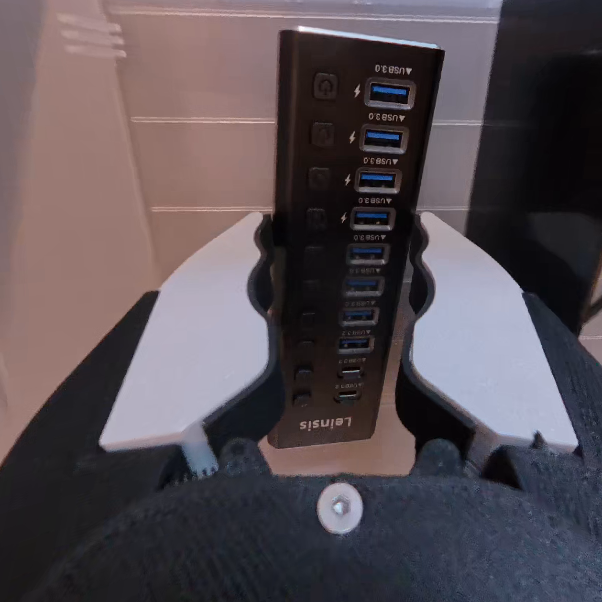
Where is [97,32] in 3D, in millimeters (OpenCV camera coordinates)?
(-68, -92, 126)

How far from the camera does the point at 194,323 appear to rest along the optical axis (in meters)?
0.09

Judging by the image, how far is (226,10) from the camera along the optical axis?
119mm

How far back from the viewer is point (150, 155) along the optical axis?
0.483 ft

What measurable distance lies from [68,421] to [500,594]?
0.07 metres

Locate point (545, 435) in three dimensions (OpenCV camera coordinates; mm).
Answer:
(40, 21, 63)

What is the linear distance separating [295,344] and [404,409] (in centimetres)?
7.0

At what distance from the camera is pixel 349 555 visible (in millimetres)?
50

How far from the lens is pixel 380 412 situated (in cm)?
20.2

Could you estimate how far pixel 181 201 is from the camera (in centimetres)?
15.7

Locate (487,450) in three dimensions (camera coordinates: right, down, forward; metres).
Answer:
(0.031, 0.024, 0.064)

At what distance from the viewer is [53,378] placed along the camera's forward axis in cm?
20.8

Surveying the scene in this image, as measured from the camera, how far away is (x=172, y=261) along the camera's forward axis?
0.564ft

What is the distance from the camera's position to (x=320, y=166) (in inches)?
4.37
